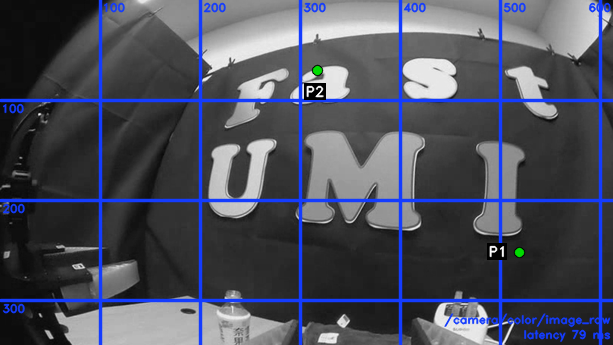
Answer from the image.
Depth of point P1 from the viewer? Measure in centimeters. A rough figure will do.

Estimated at 41 cm.

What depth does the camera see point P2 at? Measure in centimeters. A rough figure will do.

I'd estimate 96 cm.

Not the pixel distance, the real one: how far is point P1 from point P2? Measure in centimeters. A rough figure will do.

Just about 103 cm.

